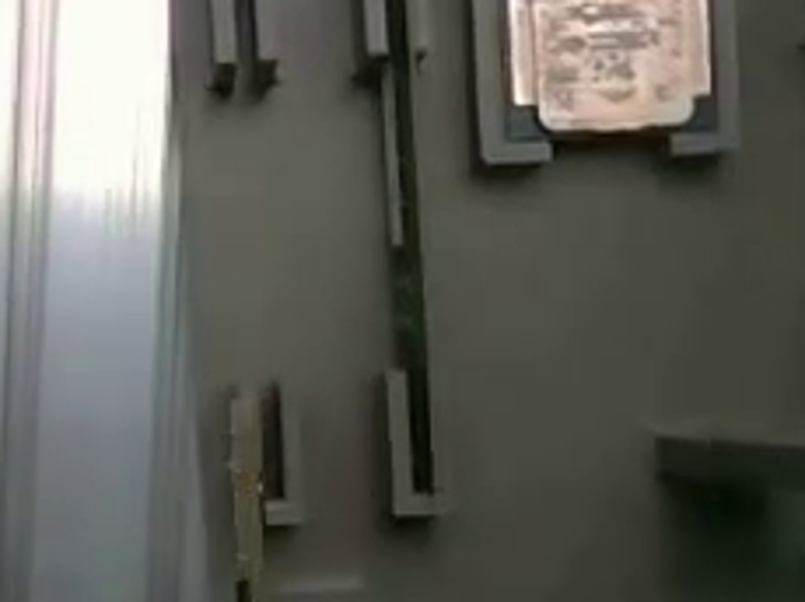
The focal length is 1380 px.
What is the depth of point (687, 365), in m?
0.353
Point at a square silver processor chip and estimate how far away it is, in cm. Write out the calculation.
Pixel: (621, 47)
Opposite edges: (532, 44), (703, 35)
Apparent span = √((703 - 532)² + (44 - 35)²) = 171 px
Physical span ≈ 4.3 cm
Distance = focal length · physical span / apparent span = 1380 · 4.3 / 171 = 34.7 cm
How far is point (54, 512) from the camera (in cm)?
35.9
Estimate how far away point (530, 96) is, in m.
0.338
